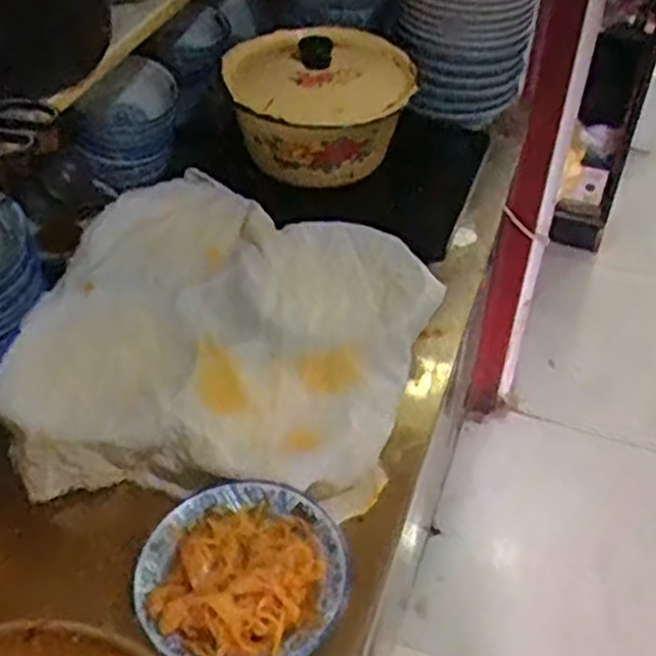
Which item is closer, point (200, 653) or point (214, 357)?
point (200, 653)

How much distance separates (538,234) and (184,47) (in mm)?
736

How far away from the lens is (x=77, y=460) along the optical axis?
74.1 centimetres

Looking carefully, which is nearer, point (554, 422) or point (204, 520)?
point (204, 520)

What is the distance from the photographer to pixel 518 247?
4.908ft

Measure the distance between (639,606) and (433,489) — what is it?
502 mm

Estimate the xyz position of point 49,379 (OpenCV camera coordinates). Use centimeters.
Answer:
(-26.9, 4.9, 79.2)

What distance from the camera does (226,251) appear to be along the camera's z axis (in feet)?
2.93

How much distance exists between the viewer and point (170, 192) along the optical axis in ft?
3.16

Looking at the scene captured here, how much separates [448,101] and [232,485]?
1.846 feet

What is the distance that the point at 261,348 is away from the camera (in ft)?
2.74

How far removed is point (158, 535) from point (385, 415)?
24.2 cm

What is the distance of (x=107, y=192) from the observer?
40.35 inches

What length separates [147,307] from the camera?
0.85m

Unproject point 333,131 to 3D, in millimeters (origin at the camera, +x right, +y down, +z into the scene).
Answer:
(6, -226, 926)

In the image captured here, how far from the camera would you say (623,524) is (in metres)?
1.76

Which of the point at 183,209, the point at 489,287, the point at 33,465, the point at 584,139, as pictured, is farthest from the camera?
the point at 584,139

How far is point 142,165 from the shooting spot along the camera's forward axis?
105.8 centimetres

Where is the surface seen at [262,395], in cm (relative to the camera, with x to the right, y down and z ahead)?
(-6.4, 6.6, 79.8)

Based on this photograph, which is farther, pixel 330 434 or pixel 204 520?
pixel 330 434

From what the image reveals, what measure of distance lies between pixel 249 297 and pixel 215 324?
0.161 ft

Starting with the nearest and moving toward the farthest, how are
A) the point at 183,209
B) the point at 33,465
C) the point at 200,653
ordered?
1. the point at 200,653
2. the point at 33,465
3. the point at 183,209

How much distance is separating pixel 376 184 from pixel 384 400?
422mm
